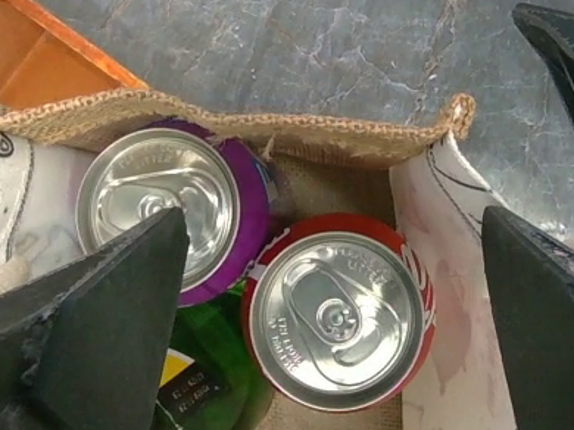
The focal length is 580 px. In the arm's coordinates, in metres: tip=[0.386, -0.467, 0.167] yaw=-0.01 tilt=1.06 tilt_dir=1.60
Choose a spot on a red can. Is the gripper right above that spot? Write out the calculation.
Red can: at (334, 309)
Where the gripper would land: (338, 222)
Offset right in the picture: about -0.001 m
Offset up in the picture: about -0.026 m
Picture right, in the arm's axes = (cos(yaw), sin(yaw)) = (cos(-0.01), sin(-0.01)) = (1.000, -0.010)
Picture up, in the arm's axes = (-sin(yaw), cos(yaw)) = (0.010, 1.000)
Move = offset right * picture right + offset up * picture up = -0.001 * (1.000, -0.010) + (-0.026) * (0.010, 1.000) = (-0.001, -0.026) m
Goal = tip + move = (0.386, -0.467) + (-0.001, -0.026) = (0.385, -0.493) m
Length of the move = sqrt((-0.001)^2 + (-0.026)^2) = 0.026 m
Lined up (within 0.02 m)? 0.026 >= 0.02, so no
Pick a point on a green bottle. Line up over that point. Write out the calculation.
Green bottle: at (192, 424)
Where the gripper would land: (338, 222)
Offset right in the picture: about -0.042 m
Offset up in the picture: about -0.058 m
Picture right, in the arm's axes = (cos(yaw), sin(yaw)) = (cos(-0.01), sin(-0.01)) = (1.000, -0.010)
Picture up, in the arm's axes = (-sin(yaw), cos(yaw)) = (0.010, 1.000)
Move = offset right * picture right + offset up * picture up = -0.042 * (1.000, -0.010) + (-0.058) * (0.010, 1.000) = (-0.043, -0.058) m
Goal = tip + move = (0.386, -0.467) + (-0.043, -0.058) = (0.343, -0.525) m
Length of the move = sqrt((-0.043)^2 + (-0.058)^2) = 0.072 m
Lined up before the move (within 0.02 m)? 0.072 >= 0.02, so no
